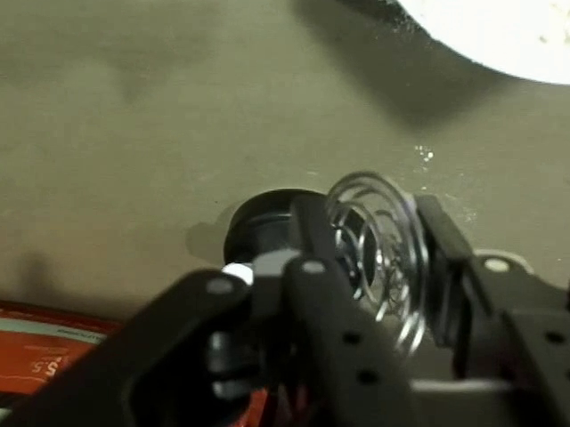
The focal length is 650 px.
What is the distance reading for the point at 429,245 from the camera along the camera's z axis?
6.39 inches

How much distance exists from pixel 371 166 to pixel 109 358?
28.4 centimetres

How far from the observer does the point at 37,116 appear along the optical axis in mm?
384

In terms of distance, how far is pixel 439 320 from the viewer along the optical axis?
0.155m

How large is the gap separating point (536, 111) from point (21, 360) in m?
0.373

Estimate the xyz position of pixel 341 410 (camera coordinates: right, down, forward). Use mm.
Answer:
(7, 25, 83)

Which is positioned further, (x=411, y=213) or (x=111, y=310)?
(x=111, y=310)

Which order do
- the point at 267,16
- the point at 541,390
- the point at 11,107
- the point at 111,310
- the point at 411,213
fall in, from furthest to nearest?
the point at 111,310
the point at 11,107
the point at 267,16
the point at 411,213
the point at 541,390

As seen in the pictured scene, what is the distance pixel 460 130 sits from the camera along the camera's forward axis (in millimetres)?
344

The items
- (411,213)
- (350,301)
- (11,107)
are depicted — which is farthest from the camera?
(11,107)

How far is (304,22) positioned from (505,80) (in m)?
0.102

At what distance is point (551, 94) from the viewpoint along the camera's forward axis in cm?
32.2

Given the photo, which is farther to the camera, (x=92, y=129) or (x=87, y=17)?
(x=92, y=129)

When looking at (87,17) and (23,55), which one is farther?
(23,55)

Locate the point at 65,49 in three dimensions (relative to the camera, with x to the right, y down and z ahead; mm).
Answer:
(-120, -90, 348)

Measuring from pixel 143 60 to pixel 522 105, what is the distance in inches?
7.73

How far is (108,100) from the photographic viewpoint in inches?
14.48

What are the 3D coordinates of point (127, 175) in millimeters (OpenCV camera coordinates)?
(-99, -24, 407)

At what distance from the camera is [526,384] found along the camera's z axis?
98mm

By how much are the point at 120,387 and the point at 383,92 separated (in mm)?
267

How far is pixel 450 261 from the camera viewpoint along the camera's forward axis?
0.145 metres

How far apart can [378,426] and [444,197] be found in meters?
0.310

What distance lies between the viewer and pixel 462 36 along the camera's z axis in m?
0.236
